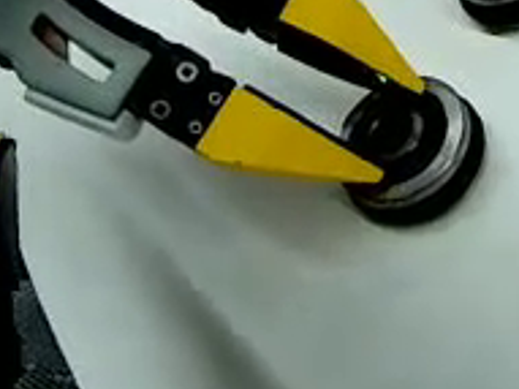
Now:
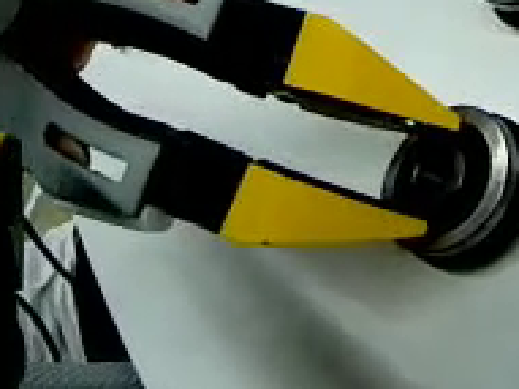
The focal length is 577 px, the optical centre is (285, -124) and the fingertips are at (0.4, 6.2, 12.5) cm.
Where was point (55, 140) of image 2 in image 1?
[42, 32]
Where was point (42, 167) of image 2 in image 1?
[25, 59]
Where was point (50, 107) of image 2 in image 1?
out of view
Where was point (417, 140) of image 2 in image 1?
[378, 97]
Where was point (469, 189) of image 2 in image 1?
[423, 150]
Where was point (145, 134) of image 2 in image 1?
[138, 41]
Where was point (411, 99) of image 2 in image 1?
[389, 58]
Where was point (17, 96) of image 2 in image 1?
out of view
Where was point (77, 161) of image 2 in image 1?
[62, 58]
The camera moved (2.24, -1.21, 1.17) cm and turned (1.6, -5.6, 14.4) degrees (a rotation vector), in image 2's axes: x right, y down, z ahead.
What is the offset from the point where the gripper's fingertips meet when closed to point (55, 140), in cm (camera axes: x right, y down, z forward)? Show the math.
Match in image 1: (42, 32)
Lens distortion: too large to triangulate
Depth by eye ≈ 13.7 cm
Right of the camera ≈ -6.3 cm
Down from the camera ≈ 7.2 cm
Offset = (right, down, depth) - fingertips = (-6.3, 7.2, 13.7) - (0.4, 6.2, 12.5) = (-6.7, 1.0, 1.2) cm
Between the fingers? no
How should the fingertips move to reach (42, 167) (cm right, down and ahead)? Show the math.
Match in image 1: (25, 59)
Lens distortion: too large to triangulate
Depth by eye ≈ 13.1 cm
Right of the camera ≈ -6.5 cm
Down from the camera ≈ 7.8 cm
Offset = (right, down, depth) - fingertips = (-6.5, 7.8, 13.1) - (0.4, 6.2, 12.5) = (-6.9, 1.6, 0.6) cm
Between the fingers? no
